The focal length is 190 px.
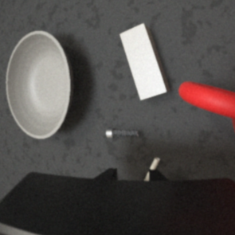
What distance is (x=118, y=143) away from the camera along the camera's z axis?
18.1 cm

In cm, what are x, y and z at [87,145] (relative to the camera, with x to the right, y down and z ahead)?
(-3.2, 3.0, 19.9)

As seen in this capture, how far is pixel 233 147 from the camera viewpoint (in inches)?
5.22

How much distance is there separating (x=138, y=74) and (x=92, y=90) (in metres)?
0.056

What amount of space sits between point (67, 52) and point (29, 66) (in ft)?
0.183

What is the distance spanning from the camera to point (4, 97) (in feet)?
0.866

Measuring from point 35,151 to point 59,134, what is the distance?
6.1 cm

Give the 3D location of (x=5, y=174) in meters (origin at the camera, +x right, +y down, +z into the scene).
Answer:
(-0.217, 0.107, 0.314)

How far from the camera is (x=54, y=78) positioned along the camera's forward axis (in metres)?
0.199

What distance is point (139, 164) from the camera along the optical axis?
174 millimetres

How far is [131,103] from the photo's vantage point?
16.7 cm

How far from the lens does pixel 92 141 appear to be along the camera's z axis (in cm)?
19.5

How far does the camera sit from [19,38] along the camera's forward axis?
0.227 meters

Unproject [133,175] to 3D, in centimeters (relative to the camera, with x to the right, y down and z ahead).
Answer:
(1.4, 5.6, 18.0)

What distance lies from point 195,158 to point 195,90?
9.1 cm

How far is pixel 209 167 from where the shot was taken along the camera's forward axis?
14.5cm
